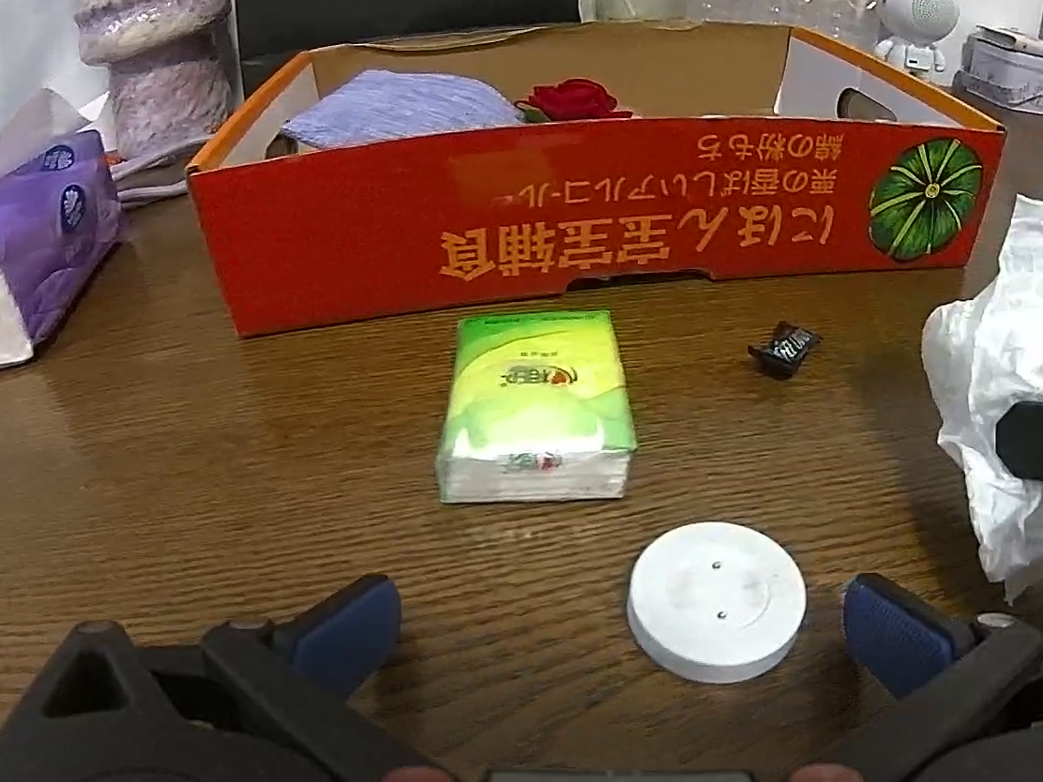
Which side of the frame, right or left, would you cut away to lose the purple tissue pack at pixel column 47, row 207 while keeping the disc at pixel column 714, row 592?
left

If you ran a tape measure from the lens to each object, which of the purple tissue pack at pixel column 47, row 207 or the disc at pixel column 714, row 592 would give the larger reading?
the purple tissue pack

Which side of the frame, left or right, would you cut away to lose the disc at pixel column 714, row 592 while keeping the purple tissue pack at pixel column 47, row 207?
right

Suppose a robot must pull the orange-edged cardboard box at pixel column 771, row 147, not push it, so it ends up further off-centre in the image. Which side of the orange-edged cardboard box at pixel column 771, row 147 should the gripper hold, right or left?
right

